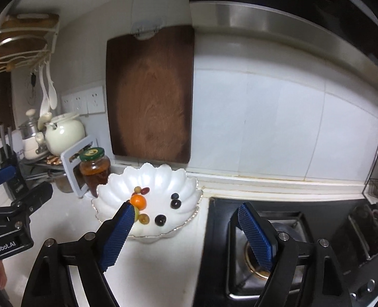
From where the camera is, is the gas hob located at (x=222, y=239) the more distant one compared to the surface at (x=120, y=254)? yep
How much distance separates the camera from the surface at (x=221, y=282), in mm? Looks like 223 mm.
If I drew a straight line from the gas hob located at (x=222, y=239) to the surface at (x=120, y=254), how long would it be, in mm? Approximately 235 mm.
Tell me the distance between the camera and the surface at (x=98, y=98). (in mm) Depth: 454 mm.
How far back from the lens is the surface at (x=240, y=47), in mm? It's about 331 mm away.
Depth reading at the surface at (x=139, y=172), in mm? 492 mm or so.
